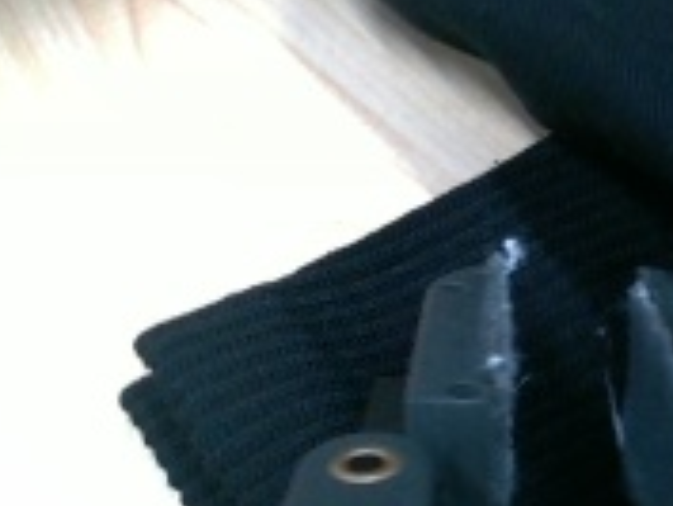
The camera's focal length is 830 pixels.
**the ribbed cuff at (325, 355) or point (146, 146) nearer to camera**
Between the ribbed cuff at (325, 355) and point (146, 146), the one more in the foreground is the ribbed cuff at (325, 355).

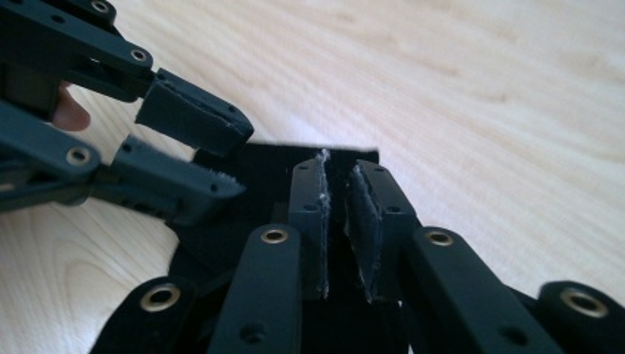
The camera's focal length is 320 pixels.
**point (42, 78) or point (106, 269) nearer to camera**
Between point (42, 78) and point (106, 269), the one more in the foreground is point (42, 78).

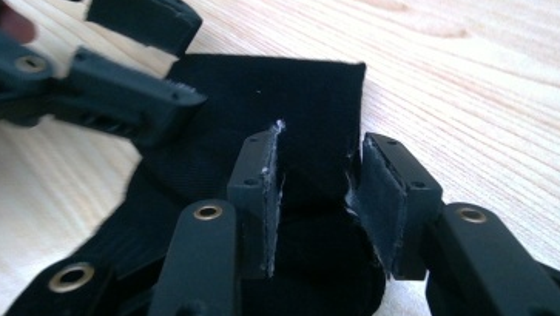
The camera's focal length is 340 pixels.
**point (354, 133) or point (425, 181) nearer to camera**
Between point (354, 133) and point (425, 181), the one more in the foreground is point (425, 181).

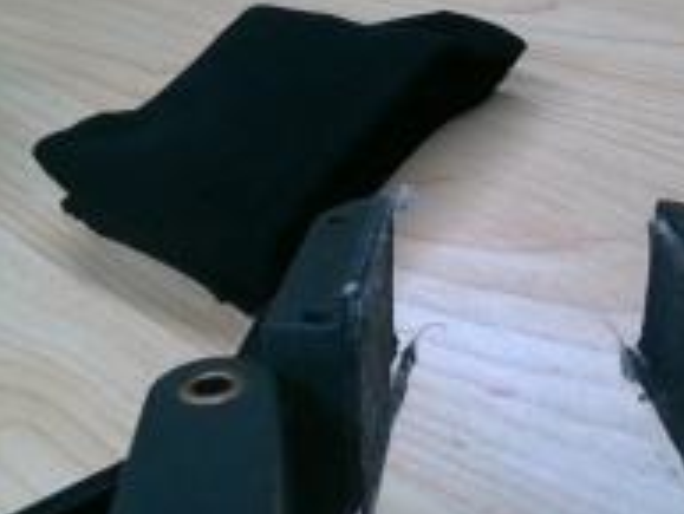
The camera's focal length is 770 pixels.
**point (125, 132) or point (334, 179) nearer to camera**
Between point (125, 132) and point (334, 179), the one more in the foreground is point (334, 179).

